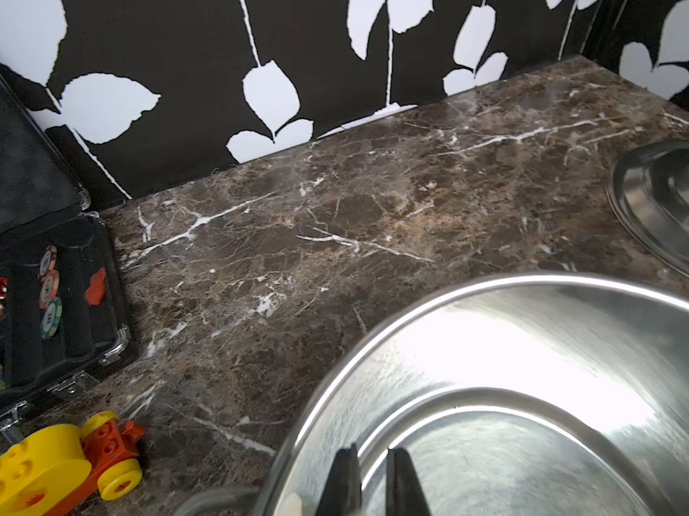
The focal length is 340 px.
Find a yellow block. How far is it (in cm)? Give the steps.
Location: (21, 484)
Opposite edges: (5, 453), (46, 511)
Size in pixels = sqrt((46 - 5)^2 + (511 - 453)^2) = 71 px
Physical size ≈ 4.7 cm
Depth = focal length * physical size / size in pixels = 340 * 4.7 / 71 = 22.5 cm
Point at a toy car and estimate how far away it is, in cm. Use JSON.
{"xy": [68, 463], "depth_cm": 23.3}
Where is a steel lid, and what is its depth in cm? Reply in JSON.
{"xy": [661, 178], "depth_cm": 44.3}
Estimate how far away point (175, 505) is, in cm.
26.4
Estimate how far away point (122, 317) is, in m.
0.33
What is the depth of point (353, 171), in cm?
49.2
